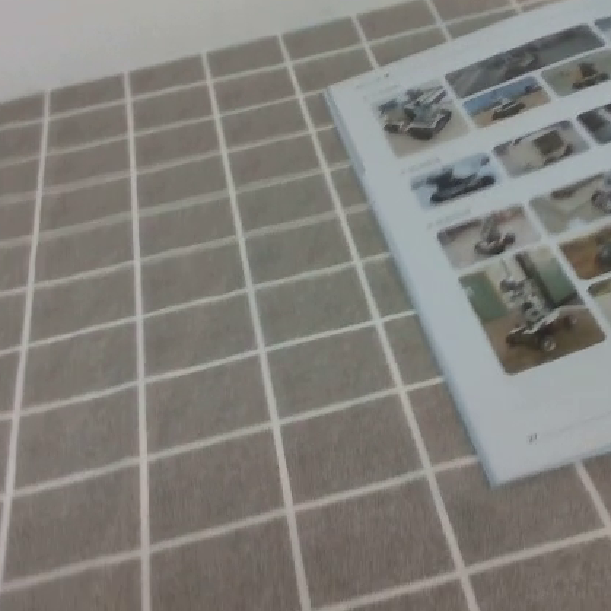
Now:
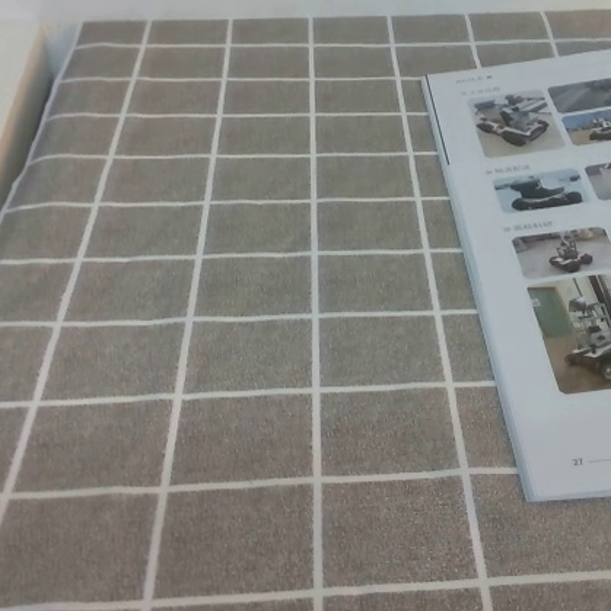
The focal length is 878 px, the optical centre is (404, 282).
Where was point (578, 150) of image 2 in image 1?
[483, 133]
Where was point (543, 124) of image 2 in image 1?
[446, 113]
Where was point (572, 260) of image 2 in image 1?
[496, 241]
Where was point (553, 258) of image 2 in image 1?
[478, 244]
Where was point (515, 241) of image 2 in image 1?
[440, 235]
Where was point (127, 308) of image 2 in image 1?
[79, 384]
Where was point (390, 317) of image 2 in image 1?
[333, 336]
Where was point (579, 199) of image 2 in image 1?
[492, 181]
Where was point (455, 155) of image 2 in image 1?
[368, 161]
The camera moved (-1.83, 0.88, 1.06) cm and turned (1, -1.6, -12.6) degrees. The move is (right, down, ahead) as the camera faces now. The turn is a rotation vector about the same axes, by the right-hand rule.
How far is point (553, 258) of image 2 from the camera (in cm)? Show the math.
In image 1: (478, 244)
Lens distortion: small
Corrected for the turn = (478, 244) rotated by (-1, 1.6, 12.6) degrees = (507, 279)
Disparity in x = 507 - 553 = -46 px
Pixels from centre = 507 - 404 = 103 px
Depth = (focal length * move right - pixels from centre * move ahead) / disparity = (878 * (-1.83) - 103 * 1.06) / (-46) = (-1606.74 - 109.18) / (-46) = -1715.92 / (-46) = 37.3 cm
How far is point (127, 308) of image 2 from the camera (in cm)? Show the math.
In image 1: (79, 384)
Lens distortion: small
Corrected for the turn = (79, 384) rotated by (-1, 1.6, 12.6) degrees = (90, 328)
Disparity in x = 90 - 127 = -37 px
Pixels from centre = 90 - 404 = -314 px
Depth = (focal length * move right - pixels from centre * move ahead) / disparity = (878 * (-1.83) - (-314) * 1.06) / (-37) = (-1606.74 - (-332.84)) / (-37) = -1273.9 / (-37) = 34.4 cm
